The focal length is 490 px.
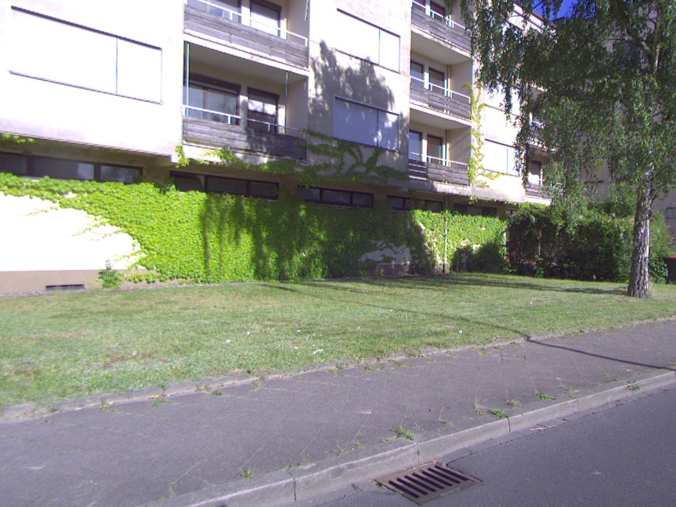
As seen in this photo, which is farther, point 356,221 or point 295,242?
point 356,221

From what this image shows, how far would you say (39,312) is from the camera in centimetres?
869

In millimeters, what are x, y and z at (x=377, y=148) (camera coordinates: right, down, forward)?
(1414, -3584, 17382)

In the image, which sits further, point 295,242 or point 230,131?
point 295,242

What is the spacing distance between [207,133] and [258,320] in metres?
7.49

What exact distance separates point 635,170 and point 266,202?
10.6 meters

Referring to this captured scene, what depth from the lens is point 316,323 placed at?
24.8 ft

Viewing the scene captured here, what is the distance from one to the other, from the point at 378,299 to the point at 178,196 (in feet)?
23.2

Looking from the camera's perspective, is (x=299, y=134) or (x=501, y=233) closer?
(x=299, y=134)

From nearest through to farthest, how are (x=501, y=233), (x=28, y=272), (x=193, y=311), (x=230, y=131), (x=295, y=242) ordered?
(x=193, y=311)
(x=28, y=272)
(x=230, y=131)
(x=295, y=242)
(x=501, y=233)

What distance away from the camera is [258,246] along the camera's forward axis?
52.8 feet

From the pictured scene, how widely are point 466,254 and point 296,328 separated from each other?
1706cm

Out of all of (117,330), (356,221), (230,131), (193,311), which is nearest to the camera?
(117,330)

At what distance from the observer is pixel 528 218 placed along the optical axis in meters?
18.9

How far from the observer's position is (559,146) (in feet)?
33.6

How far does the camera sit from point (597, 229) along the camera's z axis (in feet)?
55.7

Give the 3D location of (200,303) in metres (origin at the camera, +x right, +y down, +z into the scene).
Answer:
(-2.60, 0.93, 9.86)

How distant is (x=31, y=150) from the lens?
12.4m

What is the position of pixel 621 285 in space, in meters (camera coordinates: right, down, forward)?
(8.18, 0.91, 13.45)

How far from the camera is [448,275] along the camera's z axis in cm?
1795

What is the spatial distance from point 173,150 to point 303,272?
5883 millimetres

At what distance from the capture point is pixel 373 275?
58.5ft

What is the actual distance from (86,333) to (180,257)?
7.85 meters
